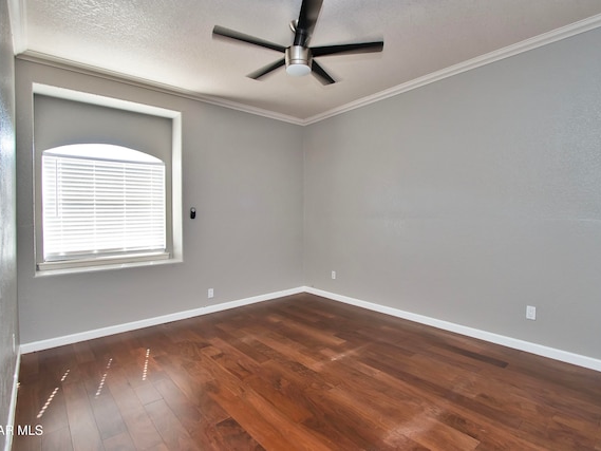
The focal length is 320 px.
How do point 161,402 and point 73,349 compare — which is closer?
point 161,402

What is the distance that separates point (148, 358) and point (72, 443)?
3.40ft

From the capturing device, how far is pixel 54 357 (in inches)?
114

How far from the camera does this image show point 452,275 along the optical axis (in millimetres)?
3392

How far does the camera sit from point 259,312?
13.7 ft

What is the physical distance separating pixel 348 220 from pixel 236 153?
181 cm

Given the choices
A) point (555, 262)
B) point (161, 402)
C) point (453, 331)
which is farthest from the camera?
point (453, 331)

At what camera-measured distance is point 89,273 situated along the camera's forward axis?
330cm

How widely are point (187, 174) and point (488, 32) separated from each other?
340 centimetres

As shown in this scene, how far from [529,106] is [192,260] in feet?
12.9

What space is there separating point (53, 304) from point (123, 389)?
1.39m

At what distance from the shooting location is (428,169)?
3.59 metres

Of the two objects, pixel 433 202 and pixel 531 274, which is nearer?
pixel 531 274

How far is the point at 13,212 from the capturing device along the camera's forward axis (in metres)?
2.53

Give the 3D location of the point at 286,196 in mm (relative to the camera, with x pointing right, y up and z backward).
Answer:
(-210, 446, -4979)

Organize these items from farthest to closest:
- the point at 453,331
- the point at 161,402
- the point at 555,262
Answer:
1. the point at 453,331
2. the point at 555,262
3. the point at 161,402

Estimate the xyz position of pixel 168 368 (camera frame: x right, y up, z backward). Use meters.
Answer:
(-1.10, -1.19, -2.69)

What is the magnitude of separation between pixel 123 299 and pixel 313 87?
3.21 meters

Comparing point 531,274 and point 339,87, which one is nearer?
point 531,274

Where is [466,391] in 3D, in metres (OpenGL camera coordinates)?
(1.21, -1.21, -2.29)

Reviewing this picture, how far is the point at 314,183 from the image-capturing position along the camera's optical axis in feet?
16.5

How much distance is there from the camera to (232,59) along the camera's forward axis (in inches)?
121

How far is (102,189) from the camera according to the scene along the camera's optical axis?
366 centimetres
